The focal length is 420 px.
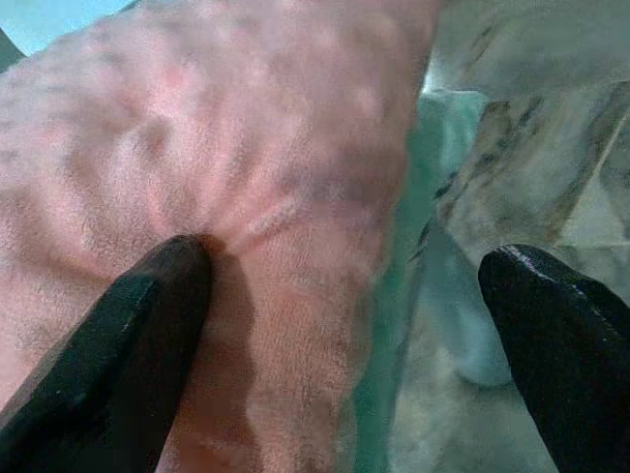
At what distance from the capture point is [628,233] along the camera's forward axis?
1.701 ft

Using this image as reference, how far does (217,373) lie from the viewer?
8.8 cm

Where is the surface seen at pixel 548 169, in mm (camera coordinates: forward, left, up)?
(629, -350, 101)

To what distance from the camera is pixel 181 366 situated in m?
0.08

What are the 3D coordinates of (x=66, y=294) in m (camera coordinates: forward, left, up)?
(0.094, 0.056, -0.013)

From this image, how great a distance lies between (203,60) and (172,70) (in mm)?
10

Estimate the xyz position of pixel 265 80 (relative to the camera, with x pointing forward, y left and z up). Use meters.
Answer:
(0.121, 0.014, 0.045)

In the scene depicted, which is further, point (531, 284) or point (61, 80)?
point (61, 80)

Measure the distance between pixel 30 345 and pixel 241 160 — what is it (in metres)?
0.06

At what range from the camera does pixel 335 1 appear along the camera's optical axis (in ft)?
0.45

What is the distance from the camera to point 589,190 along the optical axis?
0.58 m

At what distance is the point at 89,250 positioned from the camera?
0.10 metres

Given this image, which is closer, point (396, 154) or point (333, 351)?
point (333, 351)

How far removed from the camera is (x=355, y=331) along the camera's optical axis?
97 millimetres

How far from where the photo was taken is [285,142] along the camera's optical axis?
0.11 m

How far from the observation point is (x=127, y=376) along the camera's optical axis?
62 mm

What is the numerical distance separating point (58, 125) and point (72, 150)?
14mm

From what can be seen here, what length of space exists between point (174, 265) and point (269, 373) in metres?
0.03

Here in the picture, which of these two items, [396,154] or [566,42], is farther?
[566,42]

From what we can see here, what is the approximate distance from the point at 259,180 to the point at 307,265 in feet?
0.08

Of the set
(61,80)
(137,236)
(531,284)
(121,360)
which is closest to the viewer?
(121,360)

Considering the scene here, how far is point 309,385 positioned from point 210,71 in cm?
9.3

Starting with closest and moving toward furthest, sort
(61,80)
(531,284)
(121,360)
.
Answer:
1. (121,360)
2. (531,284)
3. (61,80)
